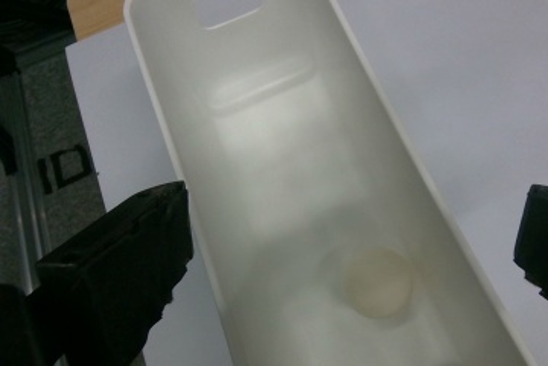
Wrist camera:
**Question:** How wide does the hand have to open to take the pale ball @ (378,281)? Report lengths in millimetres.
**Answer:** 45

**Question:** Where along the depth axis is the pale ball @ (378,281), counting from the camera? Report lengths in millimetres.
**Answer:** 210

